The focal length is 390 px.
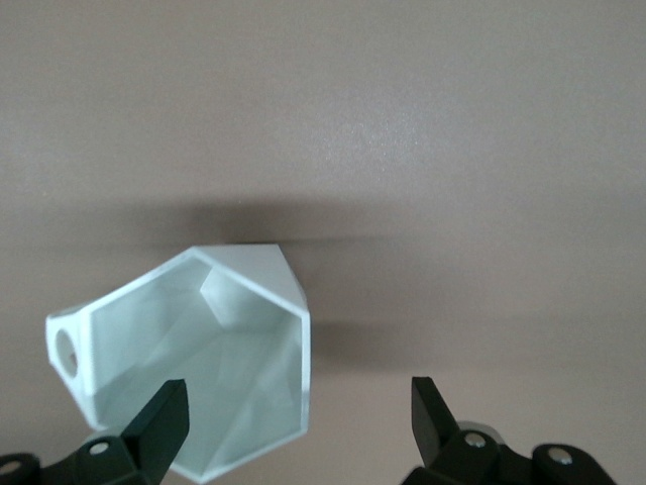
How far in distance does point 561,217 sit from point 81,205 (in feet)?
0.884

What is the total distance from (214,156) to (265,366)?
11.4 centimetres

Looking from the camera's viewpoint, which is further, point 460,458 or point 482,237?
point 482,237

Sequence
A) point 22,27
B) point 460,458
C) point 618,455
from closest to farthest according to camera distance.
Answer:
point 460,458 < point 22,27 < point 618,455

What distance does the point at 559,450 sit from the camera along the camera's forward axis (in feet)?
0.316

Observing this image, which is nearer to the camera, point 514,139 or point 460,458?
point 460,458

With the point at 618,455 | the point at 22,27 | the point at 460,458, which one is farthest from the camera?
the point at 618,455

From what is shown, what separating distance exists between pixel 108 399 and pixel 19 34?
0.192 m

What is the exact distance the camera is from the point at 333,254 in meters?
0.221

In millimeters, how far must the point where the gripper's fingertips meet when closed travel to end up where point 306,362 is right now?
12

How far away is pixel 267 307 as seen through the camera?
0.226 metres

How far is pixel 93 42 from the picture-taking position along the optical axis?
202mm

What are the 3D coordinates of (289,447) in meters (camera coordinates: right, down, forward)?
(-0.023, 0.126, 0.242)

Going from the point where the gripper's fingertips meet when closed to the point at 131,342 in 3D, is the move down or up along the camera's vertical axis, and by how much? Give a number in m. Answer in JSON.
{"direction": "up", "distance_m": 0.018}

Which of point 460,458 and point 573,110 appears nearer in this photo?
point 460,458

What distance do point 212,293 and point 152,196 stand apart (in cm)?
6.3

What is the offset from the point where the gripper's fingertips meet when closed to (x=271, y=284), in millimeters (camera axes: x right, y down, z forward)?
(-14, -42, 11)

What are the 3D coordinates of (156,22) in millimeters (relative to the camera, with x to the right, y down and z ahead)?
(-88, -115, 201)

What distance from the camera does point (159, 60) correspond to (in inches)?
8.03

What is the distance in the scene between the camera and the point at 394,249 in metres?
0.221

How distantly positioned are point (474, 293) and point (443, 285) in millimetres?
19

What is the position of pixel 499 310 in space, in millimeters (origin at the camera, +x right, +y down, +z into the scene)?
(101, 39, 227)

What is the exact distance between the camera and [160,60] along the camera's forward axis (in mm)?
204

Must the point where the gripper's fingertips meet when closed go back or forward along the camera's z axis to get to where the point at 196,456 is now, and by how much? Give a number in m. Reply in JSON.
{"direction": "back", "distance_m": 0.018}

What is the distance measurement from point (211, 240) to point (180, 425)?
0.105 m

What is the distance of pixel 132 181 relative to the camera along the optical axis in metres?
0.215

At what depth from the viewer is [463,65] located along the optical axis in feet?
0.670
